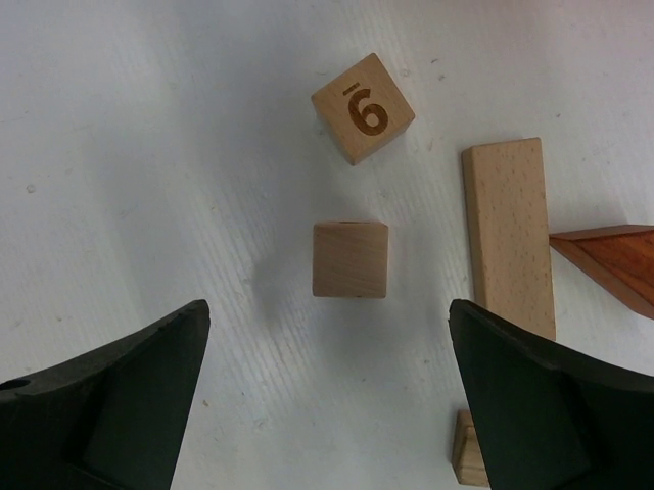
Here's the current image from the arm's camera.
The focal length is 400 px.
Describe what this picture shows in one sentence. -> A view from above, between two dark gripper fingers, of several wooden pieces lying on a pale, worn surface.
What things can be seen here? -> Wooden blocks, a reddish-brown pointed wooden piece, dark gripper fingers, pale surface
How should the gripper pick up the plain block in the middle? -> Straight down, closing on two opposite sides
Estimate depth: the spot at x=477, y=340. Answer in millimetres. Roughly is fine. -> About 119 mm
